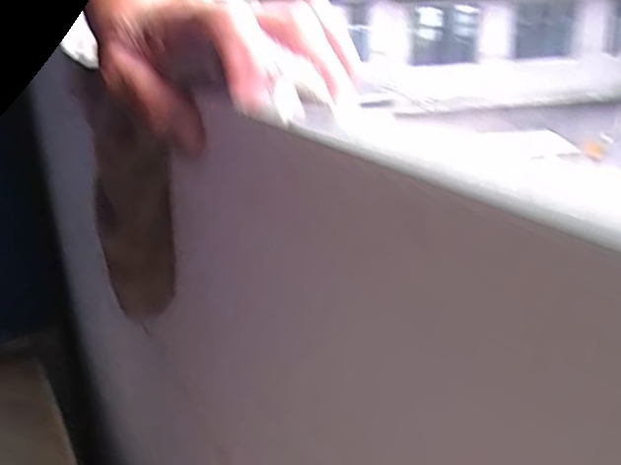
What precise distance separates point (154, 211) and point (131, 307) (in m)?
0.072

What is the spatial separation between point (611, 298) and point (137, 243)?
12.13 inches

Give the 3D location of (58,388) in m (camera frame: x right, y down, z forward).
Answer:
(-0.425, 0.263, 1.117)

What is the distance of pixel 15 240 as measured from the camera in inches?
44.87

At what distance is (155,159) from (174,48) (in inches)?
3.01

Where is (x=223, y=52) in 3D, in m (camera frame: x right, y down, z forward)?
(-0.034, -0.071, 0.261)

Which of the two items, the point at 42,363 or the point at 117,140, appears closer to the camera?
the point at 117,140

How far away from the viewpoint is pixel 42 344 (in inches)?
47.17

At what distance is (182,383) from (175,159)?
19.7 cm

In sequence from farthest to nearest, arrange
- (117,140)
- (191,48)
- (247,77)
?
(117,140), (191,48), (247,77)

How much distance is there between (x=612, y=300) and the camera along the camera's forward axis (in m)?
0.118

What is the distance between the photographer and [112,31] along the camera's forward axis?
314 millimetres

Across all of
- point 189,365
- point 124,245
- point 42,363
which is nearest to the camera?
point 124,245

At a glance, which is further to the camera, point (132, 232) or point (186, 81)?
point (132, 232)

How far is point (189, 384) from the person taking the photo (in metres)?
0.455

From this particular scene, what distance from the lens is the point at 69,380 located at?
116.3 centimetres

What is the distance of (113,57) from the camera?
1.018ft

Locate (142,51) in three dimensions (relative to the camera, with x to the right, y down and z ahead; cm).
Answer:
(-7.7, -8.3, 30.5)

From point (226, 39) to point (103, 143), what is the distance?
4.80 inches

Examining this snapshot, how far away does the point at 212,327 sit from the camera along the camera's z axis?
15.34 inches

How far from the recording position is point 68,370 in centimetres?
118.7

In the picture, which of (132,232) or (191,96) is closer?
(191,96)

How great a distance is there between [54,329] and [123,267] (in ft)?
3.046
